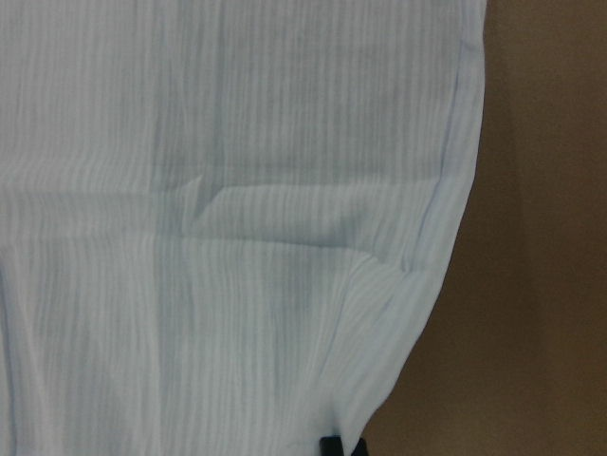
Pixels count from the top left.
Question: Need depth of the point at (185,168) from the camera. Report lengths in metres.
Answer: 0.220

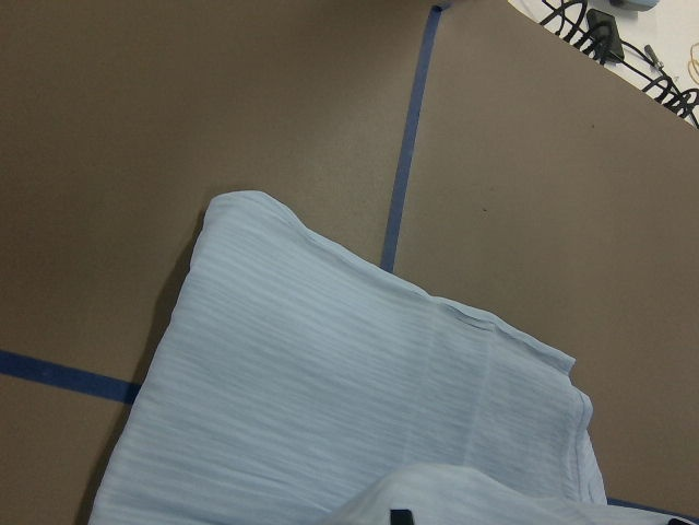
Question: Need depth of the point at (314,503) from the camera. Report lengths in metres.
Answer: 0.273

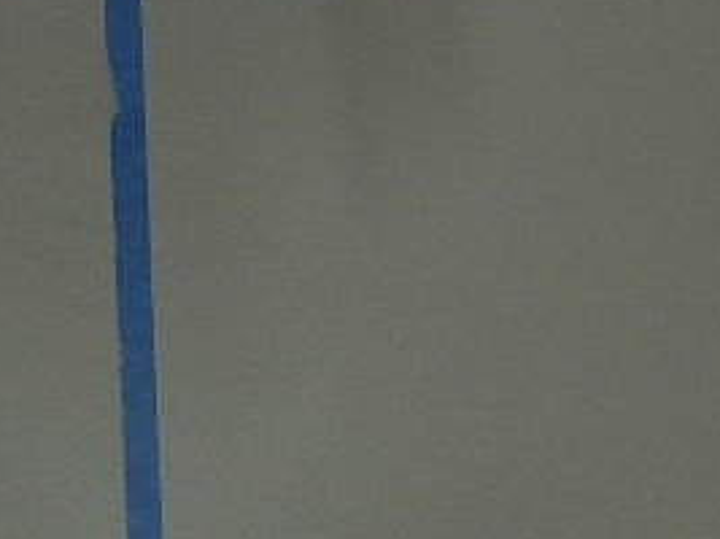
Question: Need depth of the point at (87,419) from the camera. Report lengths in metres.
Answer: 0.342

